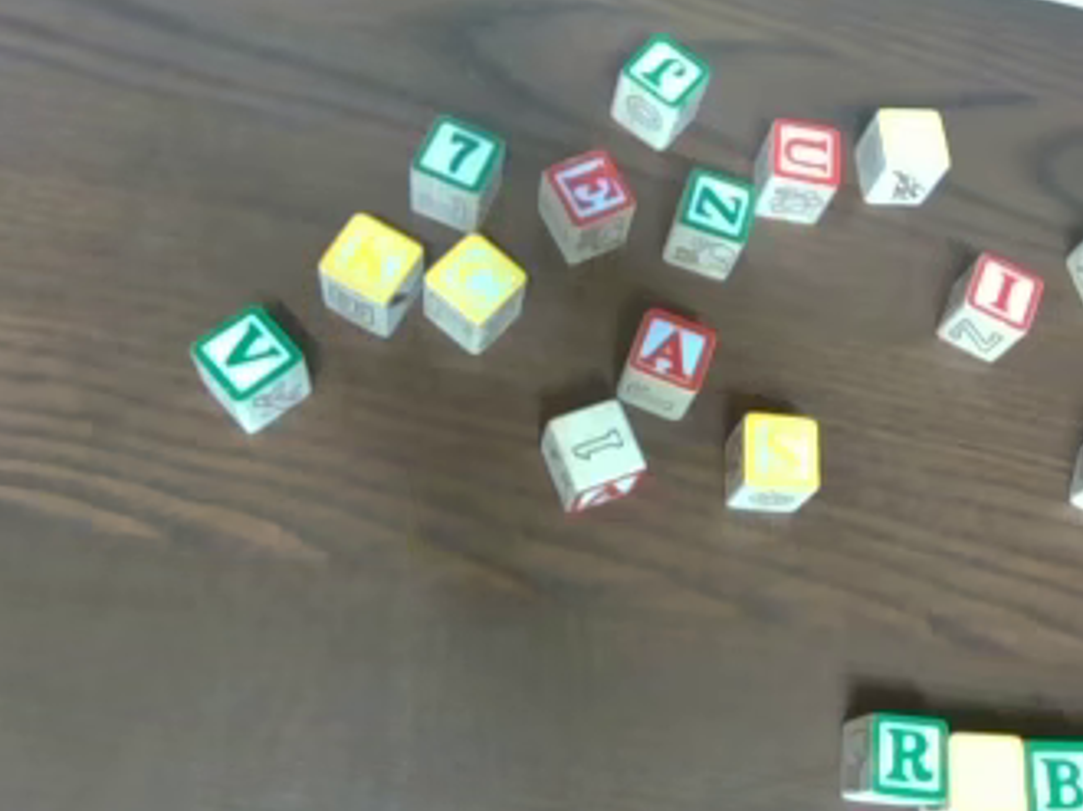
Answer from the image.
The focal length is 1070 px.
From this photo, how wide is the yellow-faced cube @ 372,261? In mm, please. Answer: Roughly 35 millimeters
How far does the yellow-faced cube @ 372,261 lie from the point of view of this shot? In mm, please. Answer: Roughly 409 millimeters
